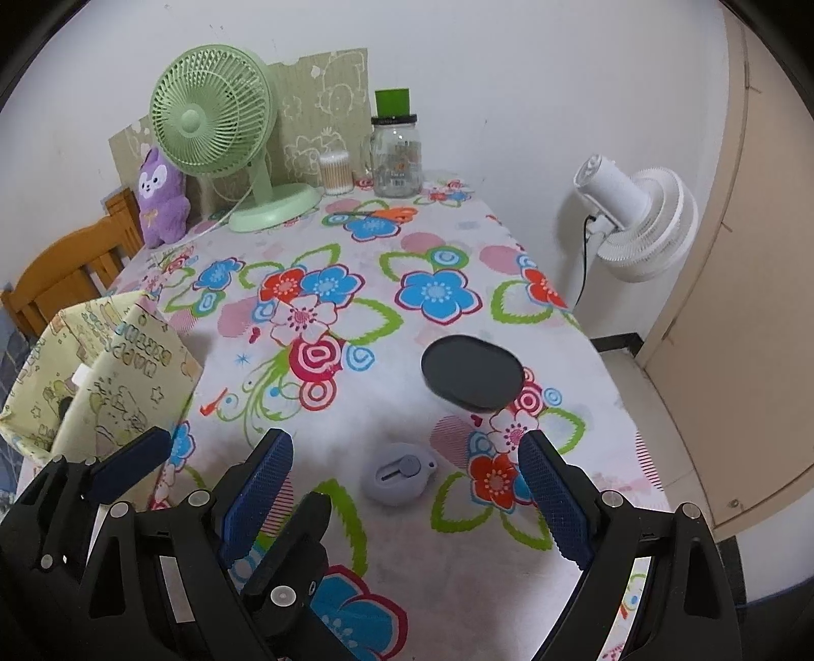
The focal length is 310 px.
direction to move the white floor fan @ (636, 224) to reach the purple plush toy @ (162, 196), left or right: left
The green desk fan @ (219, 127), when compared with the white floor fan @ (636, 224) in the photo, sits on the left.
Pushing the flat dark oval lid @ (472, 372) to the purple plush toy @ (162, 196) moves it, in depth from the camera, farther
Carrying the cotton swab tub @ (336, 173) to the white floor fan @ (636, 224) means a horizontal move to the right in the frame.
direction to move the small grey rounded gadget @ (398, 477) to reach the white floor fan @ (636, 224), left or right: right
compared to the flat dark oval lid @ (472, 372), the cotton swab tub @ (336, 173) is more to the left in this shot.
Camera depth of the white floor fan @ (636, 224) relative to the green desk fan @ (219, 127): farther.
Pushing the cotton swab tub @ (336, 173) to the flat dark oval lid @ (472, 372) moves it, in depth from the camera, closer
